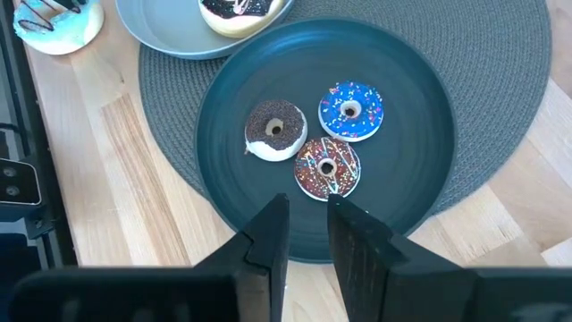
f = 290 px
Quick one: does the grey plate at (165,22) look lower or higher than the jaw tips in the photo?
higher
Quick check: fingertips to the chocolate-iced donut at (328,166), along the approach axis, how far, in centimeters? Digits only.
10.5
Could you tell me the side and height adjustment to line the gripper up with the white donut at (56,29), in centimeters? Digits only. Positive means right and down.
(-24.2, -7.8)
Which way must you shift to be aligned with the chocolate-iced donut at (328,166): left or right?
right
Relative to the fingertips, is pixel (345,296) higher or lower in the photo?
lower
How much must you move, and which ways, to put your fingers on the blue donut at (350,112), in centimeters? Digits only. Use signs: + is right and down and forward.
(4.0, -1.2, 13.0)
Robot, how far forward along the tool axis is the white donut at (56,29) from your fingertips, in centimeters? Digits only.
22.1
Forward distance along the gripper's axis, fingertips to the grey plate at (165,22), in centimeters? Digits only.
22.6
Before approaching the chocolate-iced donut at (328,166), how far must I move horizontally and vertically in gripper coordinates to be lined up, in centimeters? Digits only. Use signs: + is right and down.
(2.1, 2.4)
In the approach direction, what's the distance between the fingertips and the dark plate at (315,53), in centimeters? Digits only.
17.0
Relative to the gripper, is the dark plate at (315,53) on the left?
no
